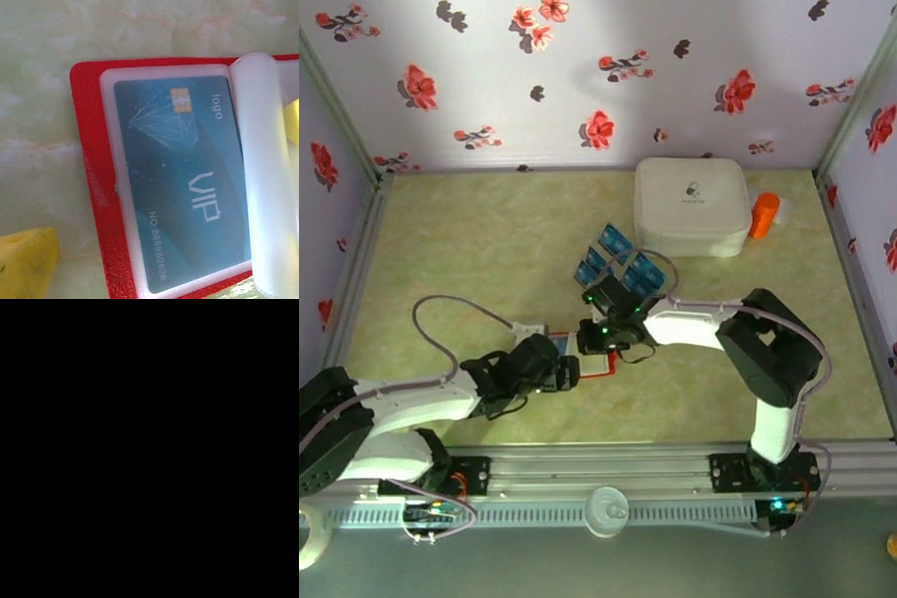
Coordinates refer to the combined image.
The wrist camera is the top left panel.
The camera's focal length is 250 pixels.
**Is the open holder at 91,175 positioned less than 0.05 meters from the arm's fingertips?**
Yes

